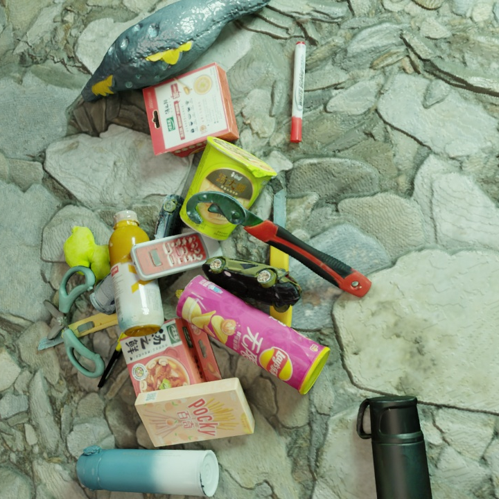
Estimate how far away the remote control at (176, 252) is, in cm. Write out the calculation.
Edges: (134, 266), (218, 242)
Physical size parallel to the image plane ≈ 12.8 cm
Size in the image = √((218 - 134)² + (266 - 242)²) = 87 px
Focal length ≈ 640 px
Distance from the camera = focal length × physical size / size in the image = 640 × 12.8 / 87 = 94.2 cm
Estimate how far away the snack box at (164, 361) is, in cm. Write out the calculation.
Edges: (128, 372), (211, 345)
Physical size parallel to the image plane ≈ 13.1 cm
Size in the image = √((211 - 128)² + (372 - 345)²) = 87 px
Distance from the camera = focal length × physical size / size in the image = 640 × 13.1 / 87 = 96.4 cm
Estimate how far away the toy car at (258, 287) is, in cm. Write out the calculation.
Edges: (203, 263), (300, 298)
Physical size parallel to the image plane ≈ 14.5 cm
Size in the image = √((300 - 203)² + (298 - 263)²) = 103 px
Distance from the camera = focal length × physical size / size in the image = 640 × 14.5 / 103 = 90.1 cm
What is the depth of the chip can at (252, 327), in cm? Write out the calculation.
Edges: (180, 293), (319, 373)
Physical size parallel to the image plane ≈ 22.3 cm
Size in the image = √((319 - 180)² + (373 - 293)²) = 160 px
Distance from the camera = focal length × physical size / size in the image = 640 × 22.3 / 160 = 89.2 cm
